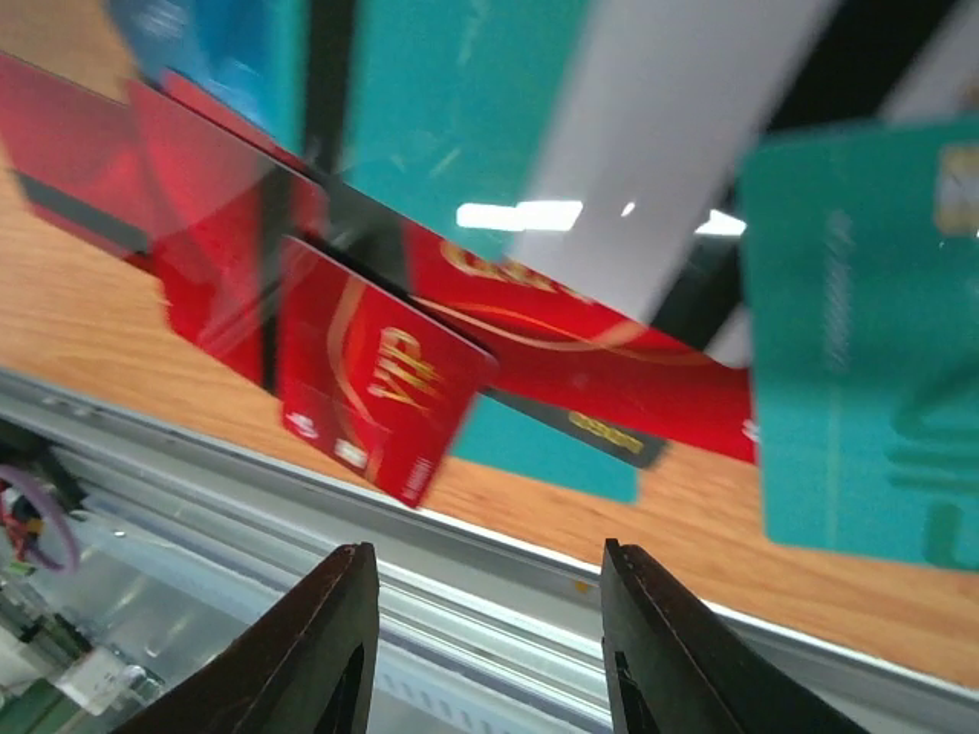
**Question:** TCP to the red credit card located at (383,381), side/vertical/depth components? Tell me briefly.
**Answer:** It needs 2.7 cm left, 0.0 cm up and 6.5 cm forward.

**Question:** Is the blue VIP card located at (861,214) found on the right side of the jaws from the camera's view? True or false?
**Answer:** True

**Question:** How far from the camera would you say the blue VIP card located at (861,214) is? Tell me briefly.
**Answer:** 8.2 cm.

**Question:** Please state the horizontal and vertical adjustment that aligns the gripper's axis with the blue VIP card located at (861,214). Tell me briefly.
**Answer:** Move 5.1 cm right and 5.5 cm up.

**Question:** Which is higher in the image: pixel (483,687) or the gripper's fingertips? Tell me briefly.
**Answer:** The gripper's fingertips are higher in the image.

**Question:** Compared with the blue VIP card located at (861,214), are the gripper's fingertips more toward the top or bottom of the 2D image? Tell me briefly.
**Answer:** The gripper's fingertips are closer to the bottom edge than the blue VIP card located at (861,214).

